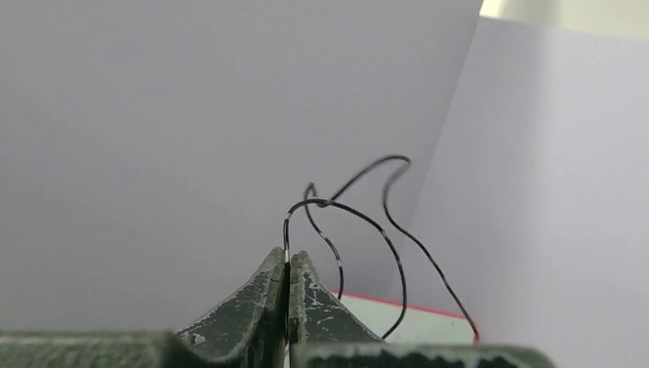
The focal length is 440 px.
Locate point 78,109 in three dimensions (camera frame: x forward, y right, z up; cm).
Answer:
(59.2, -33.7, 10.1)

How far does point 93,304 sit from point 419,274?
27.59 inches

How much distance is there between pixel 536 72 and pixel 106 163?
0.76 metres

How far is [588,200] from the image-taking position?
763mm

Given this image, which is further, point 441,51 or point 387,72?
point 441,51

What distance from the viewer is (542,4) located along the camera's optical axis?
94.9 centimetres

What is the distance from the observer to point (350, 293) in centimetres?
95.2

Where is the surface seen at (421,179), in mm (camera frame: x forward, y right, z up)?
(1058, 230, 10)

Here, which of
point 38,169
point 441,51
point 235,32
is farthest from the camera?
point 441,51

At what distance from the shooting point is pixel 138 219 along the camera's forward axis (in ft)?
2.25

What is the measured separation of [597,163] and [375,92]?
1.353ft

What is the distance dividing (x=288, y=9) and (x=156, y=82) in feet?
0.81

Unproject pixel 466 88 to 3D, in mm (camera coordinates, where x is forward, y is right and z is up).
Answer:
(945, 298, 200)

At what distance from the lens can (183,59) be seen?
0.66 m

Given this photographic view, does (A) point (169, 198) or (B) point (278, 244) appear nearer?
(A) point (169, 198)

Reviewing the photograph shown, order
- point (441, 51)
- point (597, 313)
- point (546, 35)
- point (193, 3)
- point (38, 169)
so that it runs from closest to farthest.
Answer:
point (38, 169) < point (193, 3) < point (597, 313) < point (546, 35) < point (441, 51)

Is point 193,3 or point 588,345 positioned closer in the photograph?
point 193,3

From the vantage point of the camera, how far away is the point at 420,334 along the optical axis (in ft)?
3.02

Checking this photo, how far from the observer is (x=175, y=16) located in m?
0.64

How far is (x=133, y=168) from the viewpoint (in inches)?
25.92

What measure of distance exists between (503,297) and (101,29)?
2.763ft

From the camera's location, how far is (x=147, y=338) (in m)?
0.03

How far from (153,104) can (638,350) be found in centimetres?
84.9
